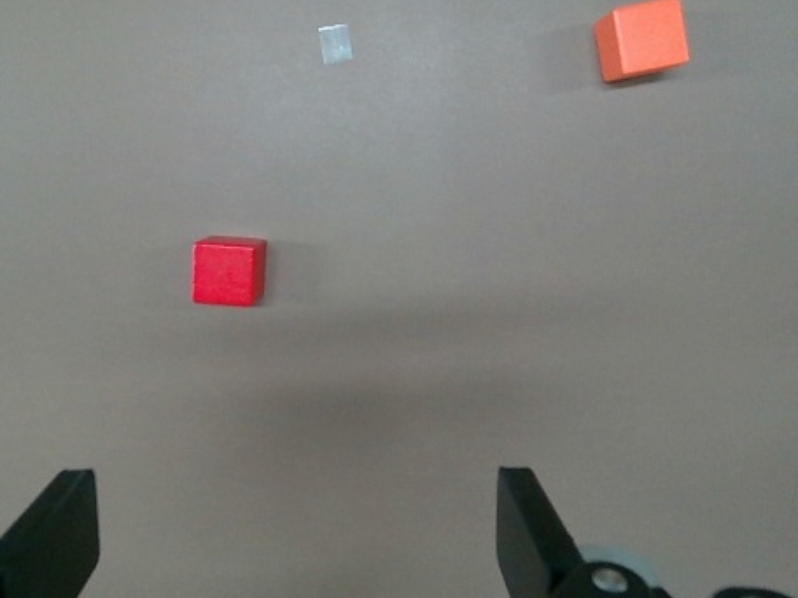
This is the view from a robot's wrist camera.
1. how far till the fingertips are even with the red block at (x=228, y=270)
around 14.5 inches
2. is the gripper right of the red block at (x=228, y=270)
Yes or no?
yes
